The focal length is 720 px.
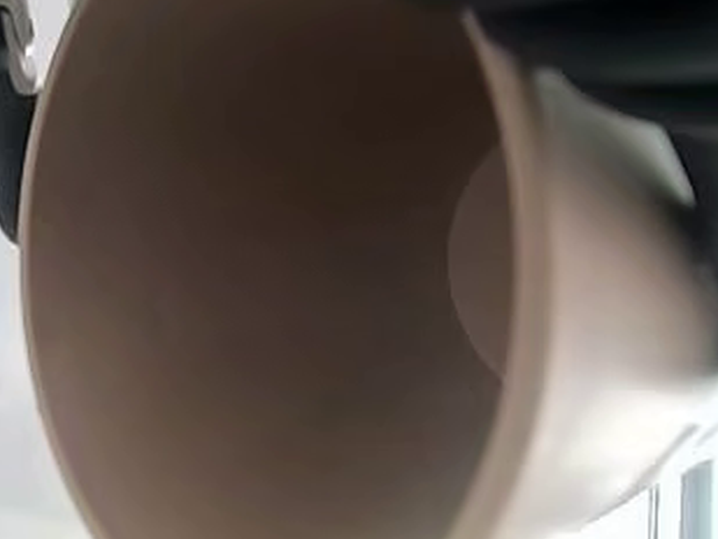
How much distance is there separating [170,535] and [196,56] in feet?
0.24

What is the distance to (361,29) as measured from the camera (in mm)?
116

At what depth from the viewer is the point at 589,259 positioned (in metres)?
0.07

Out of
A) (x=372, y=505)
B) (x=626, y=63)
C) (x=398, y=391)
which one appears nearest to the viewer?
(x=626, y=63)

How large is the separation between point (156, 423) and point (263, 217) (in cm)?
4.4

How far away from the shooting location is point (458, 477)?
0.12 metres

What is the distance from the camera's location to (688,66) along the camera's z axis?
5.9 centimetres

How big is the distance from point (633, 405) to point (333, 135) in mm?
75

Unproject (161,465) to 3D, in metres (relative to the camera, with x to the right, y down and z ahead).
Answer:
(-0.031, 0.031, 0.109)

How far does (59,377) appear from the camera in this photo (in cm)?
11.0

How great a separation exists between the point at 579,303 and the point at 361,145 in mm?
80

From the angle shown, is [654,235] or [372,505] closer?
[654,235]

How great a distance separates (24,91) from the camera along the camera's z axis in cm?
13.0

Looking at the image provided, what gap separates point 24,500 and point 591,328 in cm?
75.5

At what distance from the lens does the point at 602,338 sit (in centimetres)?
7.1

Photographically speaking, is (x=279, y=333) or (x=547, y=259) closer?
(x=547, y=259)

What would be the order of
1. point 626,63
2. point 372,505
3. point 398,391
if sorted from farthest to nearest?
point 398,391, point 372,505, point 626,63

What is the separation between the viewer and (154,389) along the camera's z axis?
0.387 feet

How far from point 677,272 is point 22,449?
0.75 meters

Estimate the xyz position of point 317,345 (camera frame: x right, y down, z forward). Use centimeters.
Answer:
(-0.9, 1.4, 13.9)

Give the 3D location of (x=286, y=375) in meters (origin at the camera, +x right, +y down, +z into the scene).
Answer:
(-0.014, 0.019, 0.133)

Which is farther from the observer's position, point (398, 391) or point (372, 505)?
point (398, 391)

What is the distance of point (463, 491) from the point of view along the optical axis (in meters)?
0.12
